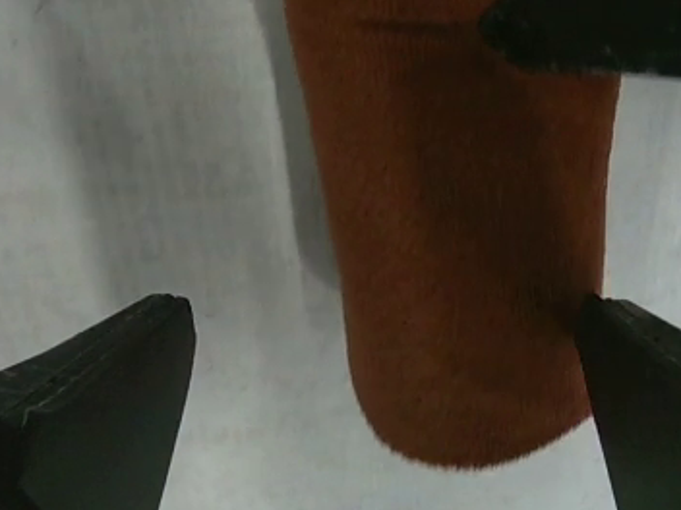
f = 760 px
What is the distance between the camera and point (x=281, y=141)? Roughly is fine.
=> 18 cm
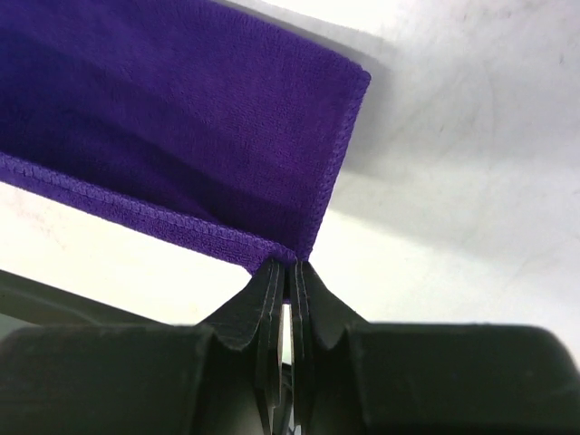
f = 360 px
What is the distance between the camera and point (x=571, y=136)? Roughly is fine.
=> 15 cm
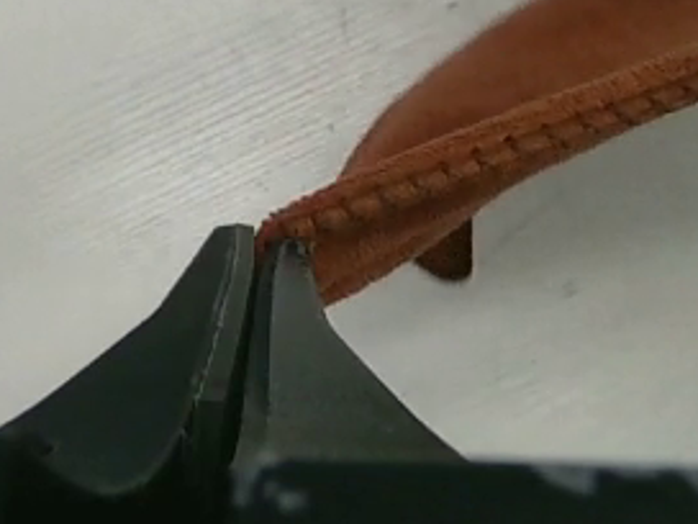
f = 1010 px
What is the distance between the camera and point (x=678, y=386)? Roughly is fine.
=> 44 cm
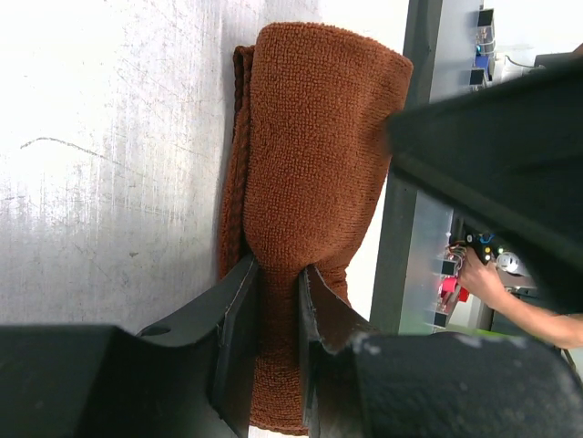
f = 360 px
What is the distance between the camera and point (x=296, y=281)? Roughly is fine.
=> 11 cm
